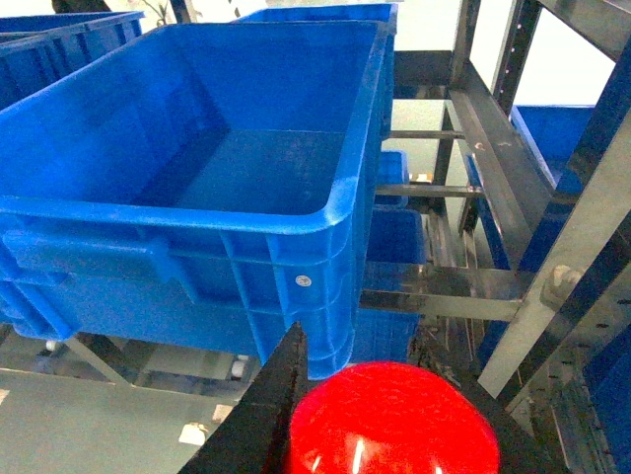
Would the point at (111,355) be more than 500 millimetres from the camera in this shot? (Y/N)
Y

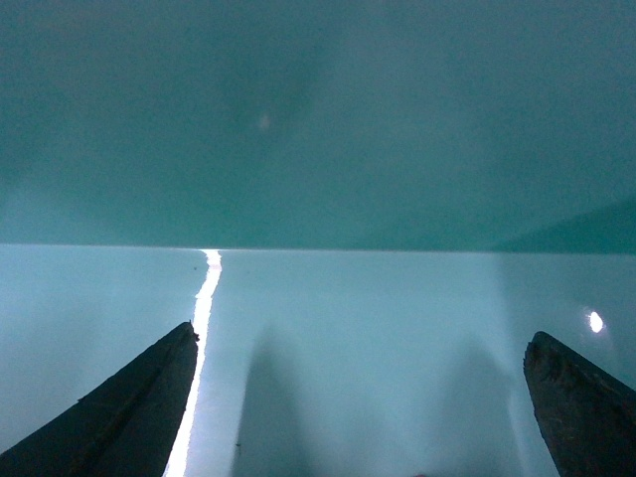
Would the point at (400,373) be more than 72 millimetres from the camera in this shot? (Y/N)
Y

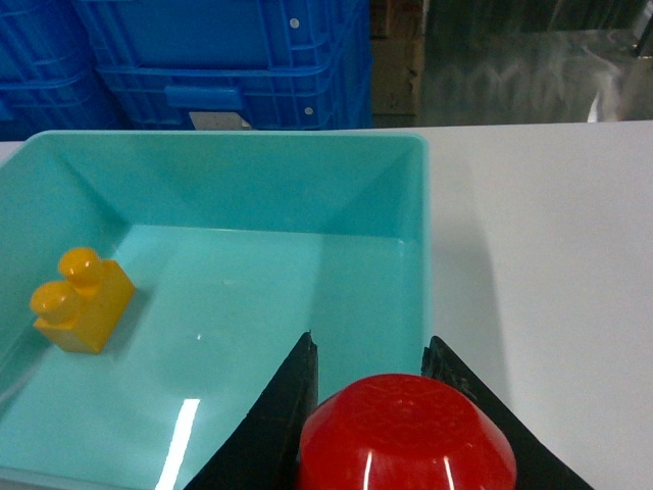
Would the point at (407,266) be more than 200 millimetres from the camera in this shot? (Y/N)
Y

